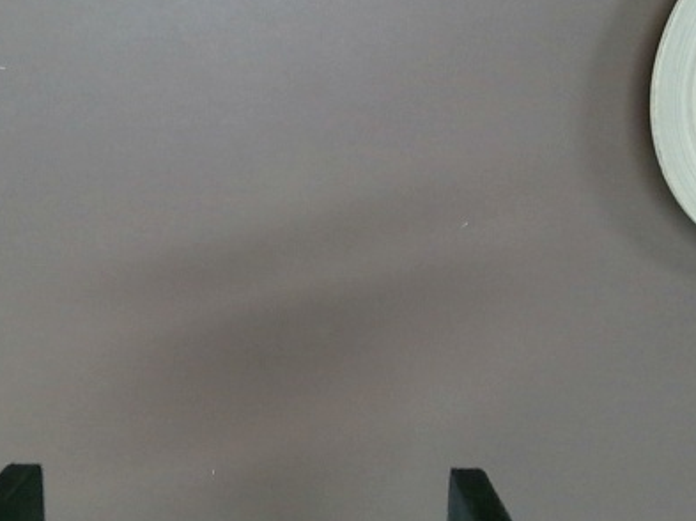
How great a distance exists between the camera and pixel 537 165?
1.876ft

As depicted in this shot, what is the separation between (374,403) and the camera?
0.614 meters

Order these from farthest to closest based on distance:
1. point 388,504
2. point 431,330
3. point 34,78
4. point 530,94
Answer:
point 388,504, point 431,330, point 530,94, point 34,78

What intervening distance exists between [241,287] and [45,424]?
21.5cm

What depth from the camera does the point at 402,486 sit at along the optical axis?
2.096 ft

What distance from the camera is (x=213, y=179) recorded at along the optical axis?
54.6cm

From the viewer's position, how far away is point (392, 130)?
551mm

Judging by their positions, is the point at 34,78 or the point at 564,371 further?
the point at 564,371

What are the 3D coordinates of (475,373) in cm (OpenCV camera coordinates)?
(11.0, 9.7, 61.6)

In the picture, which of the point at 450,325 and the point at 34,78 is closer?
the point at 34,78

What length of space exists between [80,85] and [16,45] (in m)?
0.057

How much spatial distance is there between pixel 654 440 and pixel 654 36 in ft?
1.163

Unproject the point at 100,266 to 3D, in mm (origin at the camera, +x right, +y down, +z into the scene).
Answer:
(-206, 5, 557)

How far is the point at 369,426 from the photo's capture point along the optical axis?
24.40 inches

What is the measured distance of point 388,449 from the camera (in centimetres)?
62.8

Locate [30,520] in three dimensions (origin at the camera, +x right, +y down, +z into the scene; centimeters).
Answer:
(-6.8, 5.5, 14.4)

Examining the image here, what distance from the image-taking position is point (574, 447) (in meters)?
0.644

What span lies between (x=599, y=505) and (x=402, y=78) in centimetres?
43.1

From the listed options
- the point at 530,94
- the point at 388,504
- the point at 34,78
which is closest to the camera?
the point at 34,78

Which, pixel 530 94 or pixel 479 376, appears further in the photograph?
pixel 479 376

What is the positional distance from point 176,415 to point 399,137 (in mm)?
307

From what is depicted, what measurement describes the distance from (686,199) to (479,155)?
173 mm

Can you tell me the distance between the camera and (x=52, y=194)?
53.7cm
